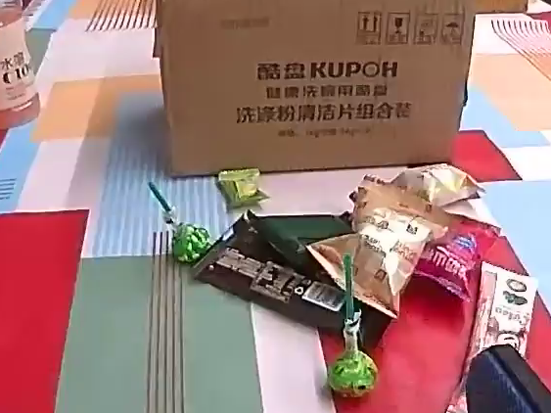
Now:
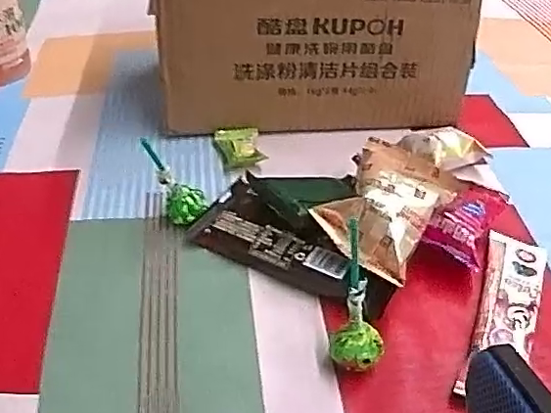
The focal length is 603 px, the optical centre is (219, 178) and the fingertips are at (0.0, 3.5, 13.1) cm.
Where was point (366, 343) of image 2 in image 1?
[361, 371]
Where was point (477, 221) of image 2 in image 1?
[468, 254]
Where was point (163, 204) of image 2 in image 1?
[169, 242]
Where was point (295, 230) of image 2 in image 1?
[294, 266]
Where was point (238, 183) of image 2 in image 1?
[240, 221]
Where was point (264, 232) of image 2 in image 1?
[265, 268]
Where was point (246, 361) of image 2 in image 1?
[248, 389]
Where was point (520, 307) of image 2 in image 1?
[510, 334]
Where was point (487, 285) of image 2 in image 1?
[479, 314]
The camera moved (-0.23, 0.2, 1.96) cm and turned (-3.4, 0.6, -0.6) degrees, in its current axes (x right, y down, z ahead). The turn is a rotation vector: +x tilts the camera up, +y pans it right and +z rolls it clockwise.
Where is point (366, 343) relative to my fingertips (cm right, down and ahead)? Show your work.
Same point in image 1: (361, 371)
Lens distortion: too large to triangulate
Estimated depth: about 27.7 cm
Right of the camera: about 7.1 cm
Down from the camera: about 7.9 cm
Offset = (right, down, depth) - fingertips = (7.1, 7.9, 27.7) - (0.0, 3.5, 13.1) = (7.1, 4.4, 14.6) cm
Between the fingers? no
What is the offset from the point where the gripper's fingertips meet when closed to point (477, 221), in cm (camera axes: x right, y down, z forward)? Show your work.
Same point in image 1: (468, 254)
Lens distortion: significant, but it mostly cancels in the depth
Corrected for the turn = (468, 254) rotated by (3.4, -0.6, 0.6) degrees = (459, 220)
Parallax in x = 459 - 477 = -18 px
Pixels from centre = 459 - 219 = 240 px
Depth = (focal length * move right - pixels from centre * move ahead) / parallax = (603 * (-0.23) - 240 * 1.96) / (-18) = (-138.69 - 470.4) / (-18) = -609.09 / (-18) = 33.8 cm
Right of the camera: about 15.5 cm
Down from the camera: about 2.6 cm
Offset = (right, down, depth) - fingertips = (15.5, 2.6, 33.8) - (0.0, 3.5, 13.1) = (15.5, -0.9, 20.7) cm
Between the fingers? no
